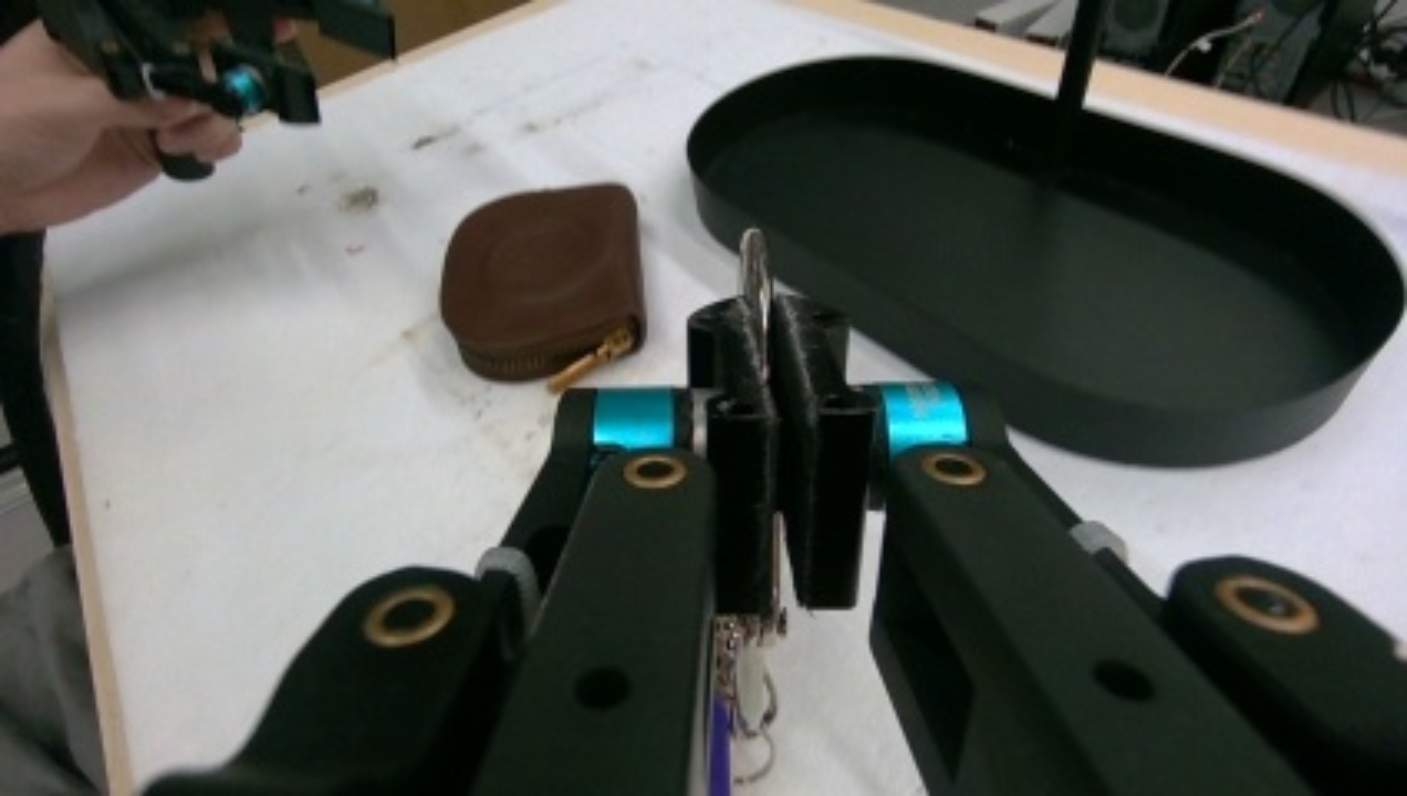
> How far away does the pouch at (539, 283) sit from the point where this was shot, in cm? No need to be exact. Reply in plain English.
Measured from the camera, the pouch at (539, 283) is 30 cm away.
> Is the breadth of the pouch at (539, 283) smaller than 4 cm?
Nope.
